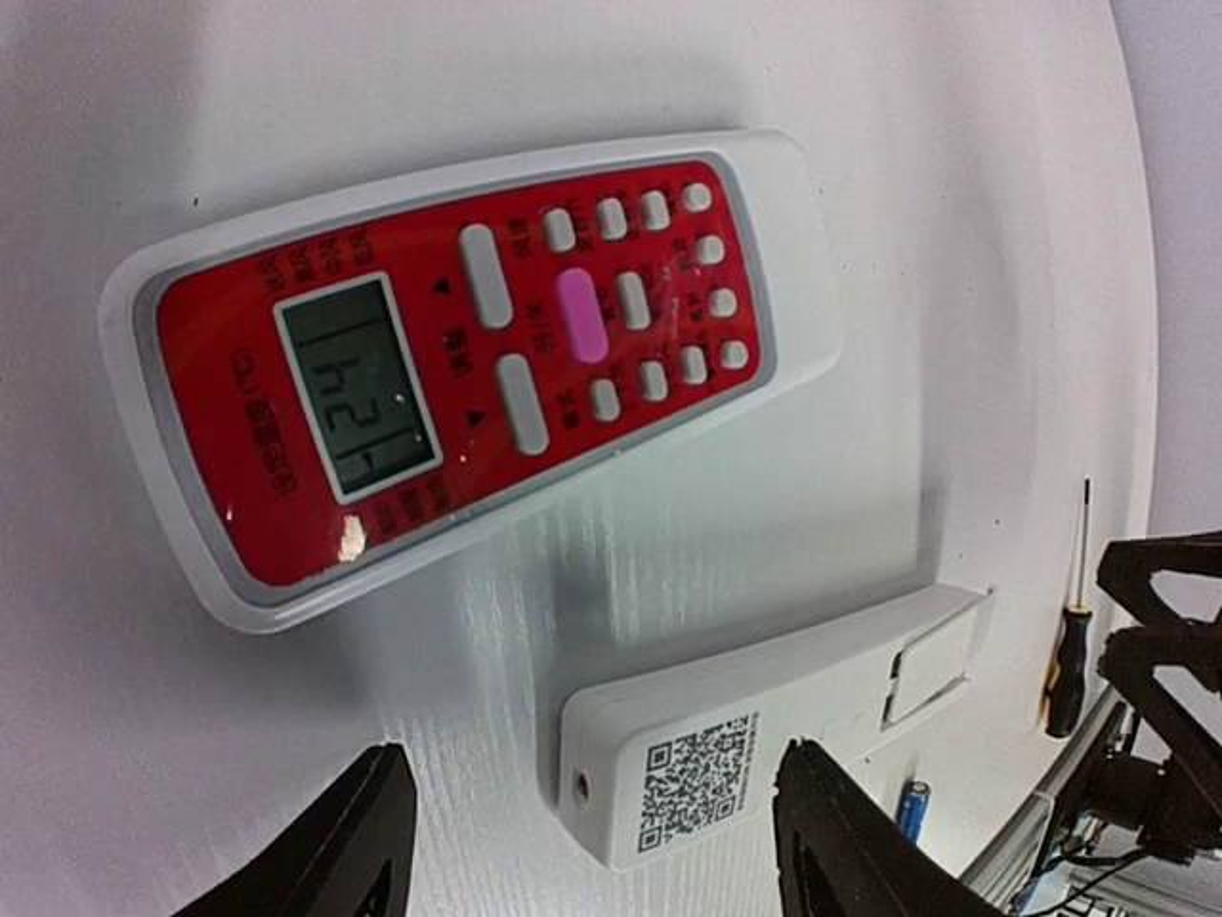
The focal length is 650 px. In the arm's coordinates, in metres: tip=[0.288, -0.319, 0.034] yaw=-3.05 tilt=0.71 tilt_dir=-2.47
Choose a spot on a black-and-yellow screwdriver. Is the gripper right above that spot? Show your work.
Black-and-yellow screwdriver: pixel (1070, 640)
Where the gripper would land: (508, 717)
Gap right in the image ~ 0.343 m
Gap up in the image ~ -0.076 m (measured parallel to the ground, though from here the point appears above the landing spot)
Image right, in the arm's axes = (cos(yaw), sin(yaw)) = (cos(-3.05), sin(-3.05)) = (-0.996, -0.091)
Image up, in the arm's axes = (-sin(yaw), cos(yaw)) = (0.091, -0.996)
Move = gap right * image right + gap up * image up = 0.343 * (-0.996, -0.091) + (-0.076) * (0.091, -0.996) = (-0.349, 0.044) m
Goal = tip + move = (0.288, -0.319) + (-0.349, 0.044) = (-0.061, -0.275) m
Length of the move = sqrt((-0.349)**2 + 0.044**2) = 0.352 m
Lined up (within 0.02 m)? 0.352 >= 0.02, so no
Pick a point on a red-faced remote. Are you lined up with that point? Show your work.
Red-faced remote: pixel (480, 365)
Where the gripper would land: (508, 717)
Gap right in the image ~ -0.012 m
Gap up in the image ~ 0.063 m
Image right, in the arm's axes = (cos(yaw), sin(yaw)) = (cos(-3.05), sin(-3.05)) = (-0.996, -0.091)
Image up, in the arm's axes = (-sin(yaw), cos(yaw)) = (0.091, -0.996)
Move = gap right * image right + gap up * image up = -0.012 * (-0.996, -0.091) + 0.063 * (0.091, -0.996) = (0.018, -0.062) m
Goal = tip + move = (0.288, -0.319) + (0.018, -0.062) = (0.306, -0.381) m
Length of the move = sqrt(0.018**2 + (-0.062)**2) = 0.065 m
Lined up (within 0.02 m)? 0.065 >= 0.02, so no
